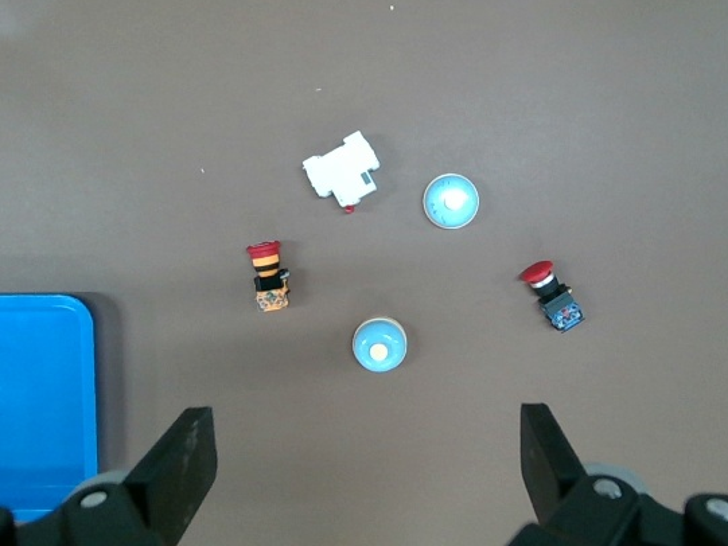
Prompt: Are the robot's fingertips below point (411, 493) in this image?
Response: No.

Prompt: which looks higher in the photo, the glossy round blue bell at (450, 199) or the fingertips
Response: The glossy round blue bell at (450, 199).

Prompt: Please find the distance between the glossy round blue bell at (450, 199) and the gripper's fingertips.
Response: 0.427 meters.

